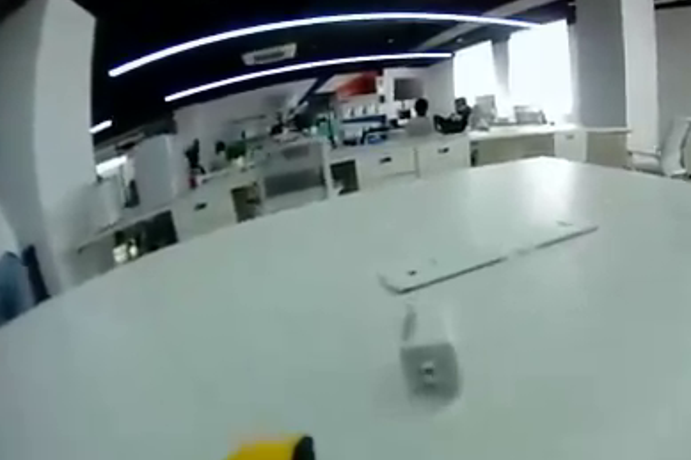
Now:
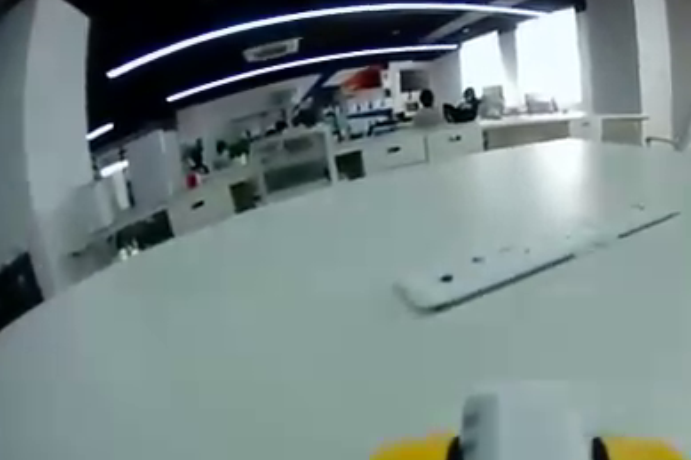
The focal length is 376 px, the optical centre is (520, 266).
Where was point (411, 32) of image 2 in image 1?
[405, 41]
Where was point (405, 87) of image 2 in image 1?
[399, 95]
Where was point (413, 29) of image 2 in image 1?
[407, 37]
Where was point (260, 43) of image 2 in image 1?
[258, 48]
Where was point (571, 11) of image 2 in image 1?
[562, 23]
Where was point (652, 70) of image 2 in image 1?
[639, 83]
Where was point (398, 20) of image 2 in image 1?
[393, 29]
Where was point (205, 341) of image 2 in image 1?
[244, 312]
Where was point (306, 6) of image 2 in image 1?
[303, 13]
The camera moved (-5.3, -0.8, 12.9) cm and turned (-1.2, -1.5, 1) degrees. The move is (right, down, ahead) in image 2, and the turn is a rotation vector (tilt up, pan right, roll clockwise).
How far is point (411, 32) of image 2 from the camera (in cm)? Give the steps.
In image 1: (405, 41)
Lens distortion: too large to triangulate
Depth ≈ 573.6 cm
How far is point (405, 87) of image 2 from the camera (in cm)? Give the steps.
In image 1: (399, 95)
Lens distortion: too large to triangulate
Depth ≈ 458.2 cm
